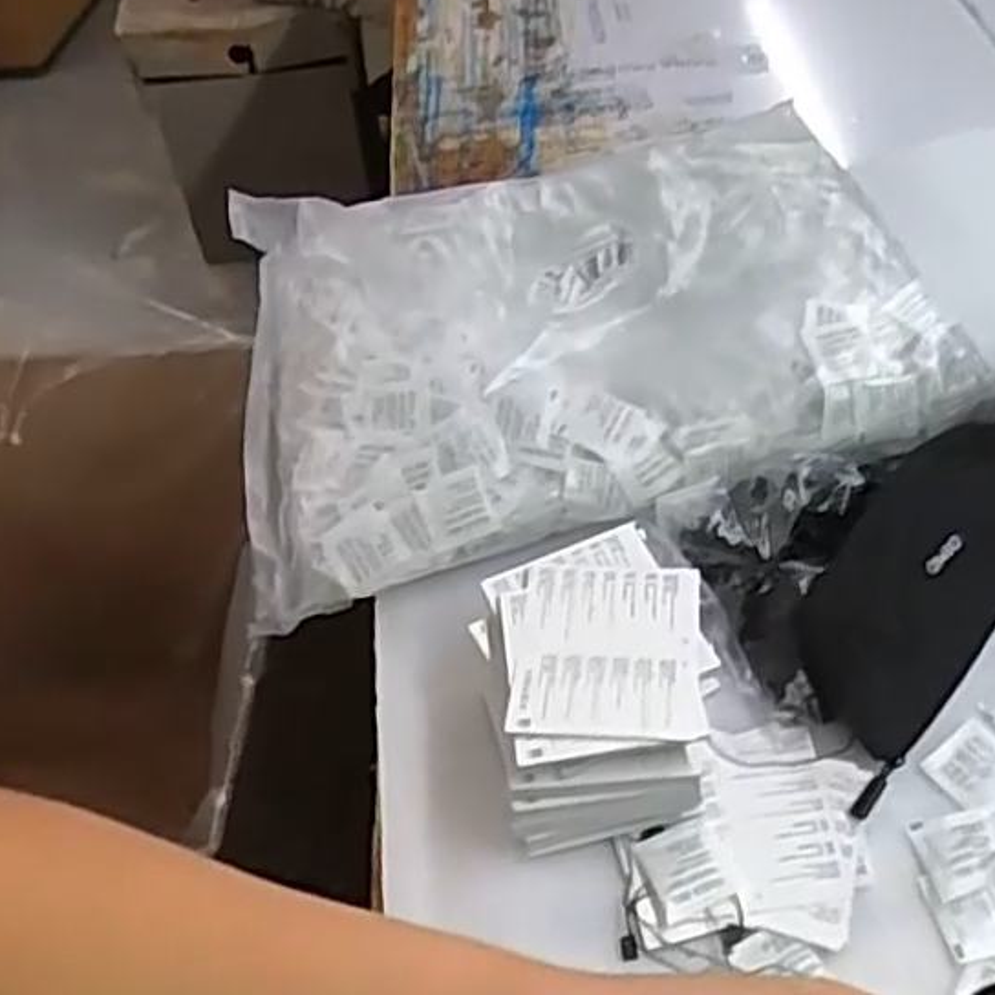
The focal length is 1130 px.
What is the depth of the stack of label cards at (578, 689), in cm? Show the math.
Edges: (573, 543), (638, 834)
True size: about 15.3 cm
Apparent size = sqrt((638 - 573)^2 + (834 - 543)^2) = 298 px
Depth = focal length * true size / apparent size = 1130 * 15.3 / 298 = 58.0 cm
